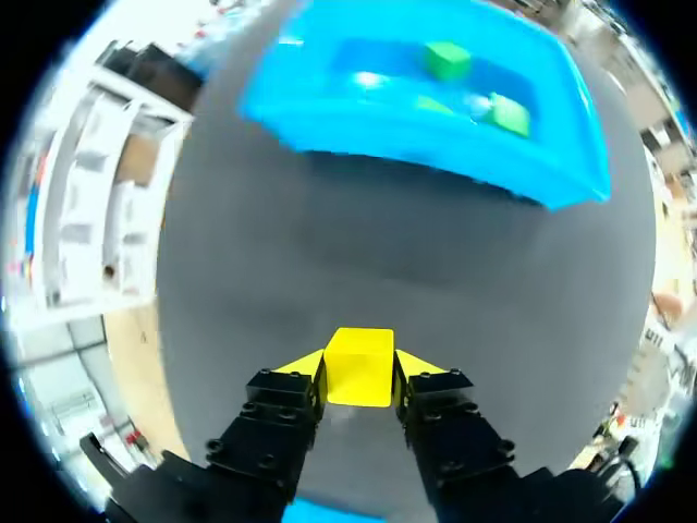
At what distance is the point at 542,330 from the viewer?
0.150m

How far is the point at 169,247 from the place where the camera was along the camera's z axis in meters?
0.199

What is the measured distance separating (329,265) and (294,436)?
0.417 feet

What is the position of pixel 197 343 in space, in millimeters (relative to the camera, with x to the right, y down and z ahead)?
(-180, 86, 199)

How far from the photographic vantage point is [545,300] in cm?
14.9

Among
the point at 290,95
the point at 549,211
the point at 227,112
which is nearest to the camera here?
the point at 290,95

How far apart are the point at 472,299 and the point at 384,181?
0.112 meters

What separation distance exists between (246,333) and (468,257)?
7.92 inches

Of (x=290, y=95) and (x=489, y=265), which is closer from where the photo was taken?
(x=290, y=95)

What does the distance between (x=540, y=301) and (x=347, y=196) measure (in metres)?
0.185

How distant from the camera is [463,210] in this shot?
0.157 metres

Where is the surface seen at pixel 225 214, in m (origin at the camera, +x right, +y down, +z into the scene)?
(-0.124, -0.049, 0.185)

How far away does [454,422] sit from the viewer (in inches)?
2.57

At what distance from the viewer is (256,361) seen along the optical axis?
188 mm

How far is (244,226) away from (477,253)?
19.4cm

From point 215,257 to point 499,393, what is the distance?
0.297 metres

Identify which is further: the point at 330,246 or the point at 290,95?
the point at 330,246

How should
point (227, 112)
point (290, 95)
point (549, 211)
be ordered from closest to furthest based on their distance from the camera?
point (290, 95), point (549, 211), point (227, 112)

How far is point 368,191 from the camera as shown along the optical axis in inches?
6.55

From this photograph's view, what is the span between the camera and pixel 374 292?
0.170m

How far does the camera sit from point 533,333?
15.2 cm

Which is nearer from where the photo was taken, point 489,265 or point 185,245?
point 489,265

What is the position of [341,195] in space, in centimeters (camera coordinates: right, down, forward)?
(-1.4, -5.4, 16.9)
